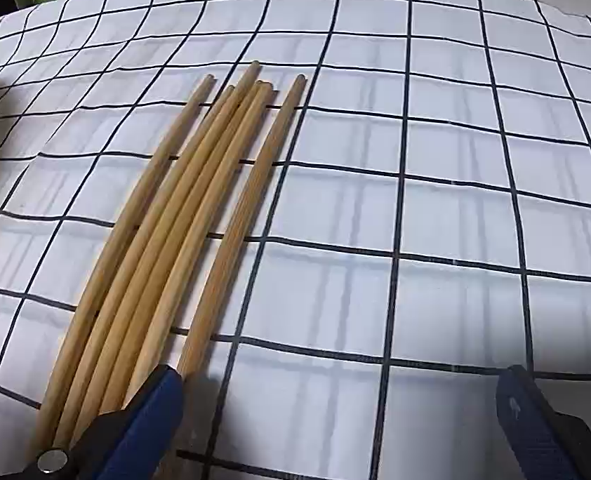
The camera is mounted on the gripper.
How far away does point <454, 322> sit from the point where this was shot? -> Close to 0.130 metres.
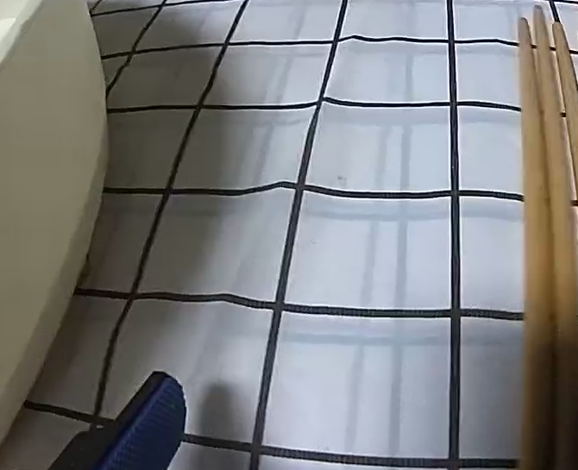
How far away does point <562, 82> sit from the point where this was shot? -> Close to 0.169 metres.
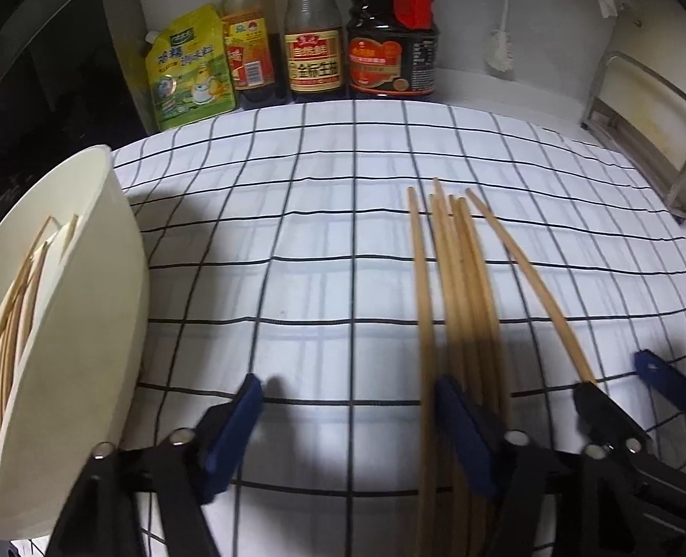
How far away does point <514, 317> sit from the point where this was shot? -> Close to 0.135 metres.
